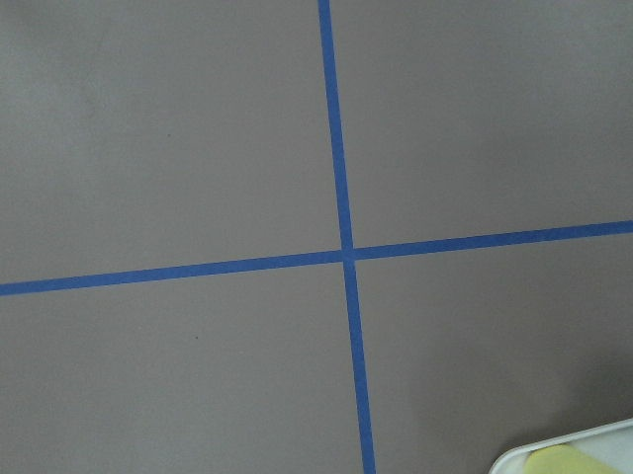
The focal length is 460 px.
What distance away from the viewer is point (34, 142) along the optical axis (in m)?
0.406

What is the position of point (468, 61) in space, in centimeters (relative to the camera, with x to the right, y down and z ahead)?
(12.7, -15.0, 38.7)

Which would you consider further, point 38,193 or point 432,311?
point 38,193

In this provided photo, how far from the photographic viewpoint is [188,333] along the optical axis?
389 millimetres

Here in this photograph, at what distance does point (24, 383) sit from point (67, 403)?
0.140 ft

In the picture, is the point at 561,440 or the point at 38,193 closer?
the point at 561,440

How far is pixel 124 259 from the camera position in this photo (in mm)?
396

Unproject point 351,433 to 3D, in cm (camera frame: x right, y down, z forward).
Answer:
(2.8, 15.8, 37.6)

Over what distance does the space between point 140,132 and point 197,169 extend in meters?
0.060

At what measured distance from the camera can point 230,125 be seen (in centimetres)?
39.6

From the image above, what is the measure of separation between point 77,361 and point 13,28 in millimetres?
306

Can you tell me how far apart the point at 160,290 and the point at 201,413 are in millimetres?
108

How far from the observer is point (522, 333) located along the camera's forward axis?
0.372 m

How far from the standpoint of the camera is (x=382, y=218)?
384 mm

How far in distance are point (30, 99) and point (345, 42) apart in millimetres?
284

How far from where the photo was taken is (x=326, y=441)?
377 millimetres

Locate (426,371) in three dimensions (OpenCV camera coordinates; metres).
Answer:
(0.090, 0.108, 0.375)

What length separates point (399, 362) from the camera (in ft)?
1.237

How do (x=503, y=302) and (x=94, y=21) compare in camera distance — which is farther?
(x=94, y=21)

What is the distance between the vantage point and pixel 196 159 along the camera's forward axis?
39.7 centimetres

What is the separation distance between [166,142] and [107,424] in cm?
24.6
